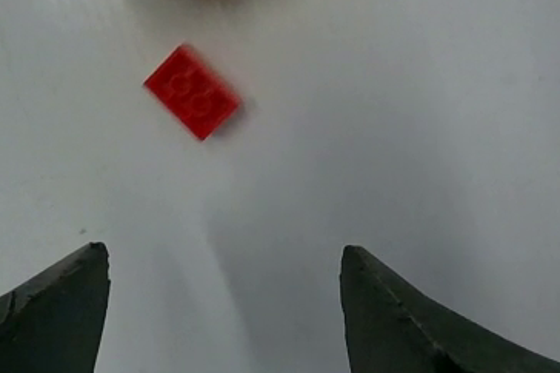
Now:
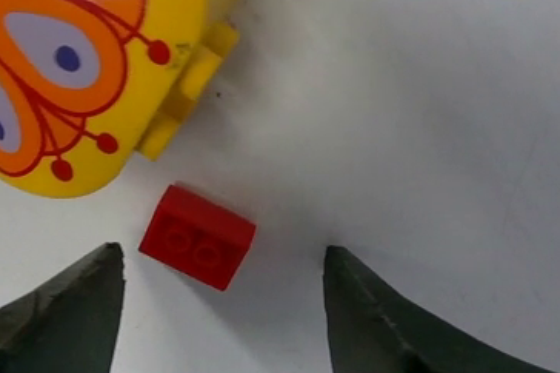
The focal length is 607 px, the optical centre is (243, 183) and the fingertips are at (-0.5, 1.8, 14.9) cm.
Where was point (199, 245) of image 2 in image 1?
[196, 95]
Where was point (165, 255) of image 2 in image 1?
[164, 94]
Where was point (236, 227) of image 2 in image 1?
[229, 92]
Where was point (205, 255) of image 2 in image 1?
[197, 104]
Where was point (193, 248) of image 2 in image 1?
[189, 96]
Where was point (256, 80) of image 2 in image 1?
out of view
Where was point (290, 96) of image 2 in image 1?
out of view
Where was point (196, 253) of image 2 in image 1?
[191, 100]
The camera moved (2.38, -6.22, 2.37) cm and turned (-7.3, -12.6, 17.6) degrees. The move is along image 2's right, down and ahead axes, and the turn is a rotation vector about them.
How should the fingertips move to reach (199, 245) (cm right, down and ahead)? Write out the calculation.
In image 1: (196, 95)
Lens distortion: small
Without the rotation = (196, 95) rotated by (7.3, 12.6, -17.6) degrees = (291, 13)
Shift in y = 13 - 245 = -232 px
Pixels from centre = 13 - 183 = -170 px
Depth = (focal length · move down - pixels from centre · move ahead) / shift = (607 · (-6.22) - (-170) · 2.37) / (-232) = (-3775.54 - (-402.9)) / (-232) = -3372.64 / (-232) = 14.5 cm
Right of the camera = (x - centre x) · depth / focal length = (199 - 243) · 14.5 / 607 = -1.1 cm
Down from the camera = (y - centre y) · depth / focal length = (245 - 183) · 14.5 / 607 = 1.5 cm
Offset = (right, down, depth) - fingertips = (-1.1, 1.5, 14.5) - (-0.5, 1.8, 14.9) = (-0.6, -0.3, -0.4) cm
Would the fingertips close on that exact spot? yes
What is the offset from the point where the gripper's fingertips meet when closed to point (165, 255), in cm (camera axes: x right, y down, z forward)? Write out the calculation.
In image 1: (164, 94)
Lens distortion: small
Without the rotation = (164, 94) rotated by (7.3, 12.6, -17.6) degrees = (260, 23)
Shift in y = 23 - 255 = -232 px
Pixels from centre = 23 - 183 = -160 px
Depth = (focal length · move down - pixels from centre · move ahead) / shift = (607 · (-6.22) - (-160) · 2.37) / (-232) = (-3775.54 - (-379.2)) / (-232) = -3396.34 / (-232) = 14.6 cm
Right of the camera = (x - centre x) · depth / focal length = (165 - 243) · 14.6 / 607 = -1.9 cm
Down from the camera = (y - centre y) · depth / focal length = (255 - 183) · 14.6 / 607 = 1.7 cm
Offset = (right, down, depth) - fingertips = (-1.9, 1.7, 14.6) - (-0.5, 1.8, 14.9) = (-1.4, -0.1, -0.3) cm
Would the fingertips close on that exact spot? yes
